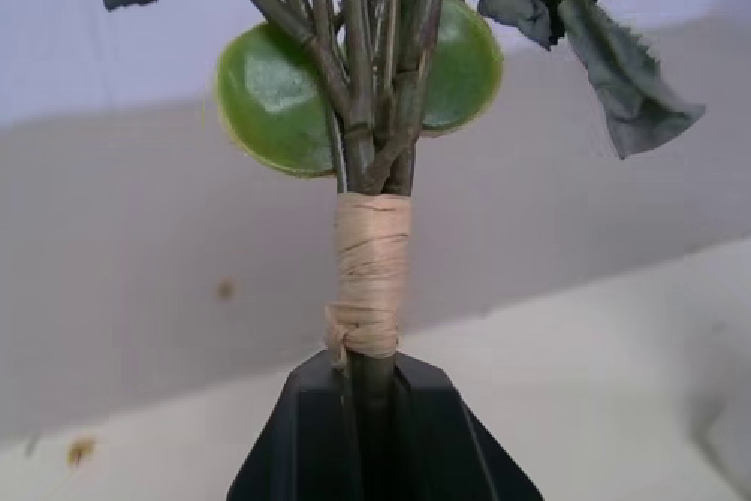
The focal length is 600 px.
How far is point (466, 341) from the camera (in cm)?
34.2
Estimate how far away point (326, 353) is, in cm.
9.2
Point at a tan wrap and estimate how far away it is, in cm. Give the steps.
Location: (367, 272)
Edges: (362, 354), (377, 196)
Apparent size = √((377 − 362)² + (354 − 196)²) = 159 px
True size ≈ 2.3 cm
Distance = focal length × true size ÷ apparent size = 600 × 2.3 ÷ 159 = 8.7 cm
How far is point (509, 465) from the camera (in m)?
0.069
